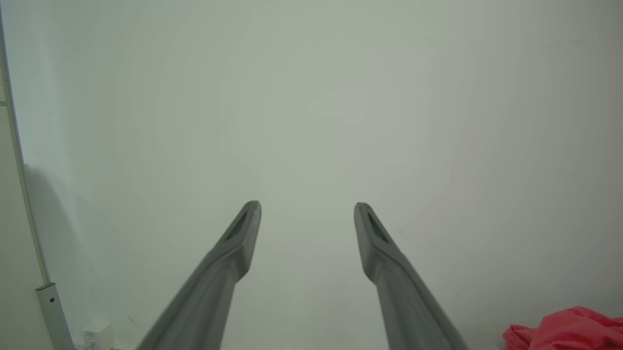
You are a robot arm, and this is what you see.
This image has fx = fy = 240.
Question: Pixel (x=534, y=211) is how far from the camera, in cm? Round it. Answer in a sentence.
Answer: Pixel (x=534, y=211) appears at a camera distance of 54 cm.

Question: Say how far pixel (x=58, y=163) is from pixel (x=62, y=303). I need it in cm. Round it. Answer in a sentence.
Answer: The distance separating pixel (x=58, y=163) and pixel (x=62, y=303) is roughly 53 cm.

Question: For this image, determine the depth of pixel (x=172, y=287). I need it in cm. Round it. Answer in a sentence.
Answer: The range from the camera to pixel (x=172, y=287) is 75 cm.

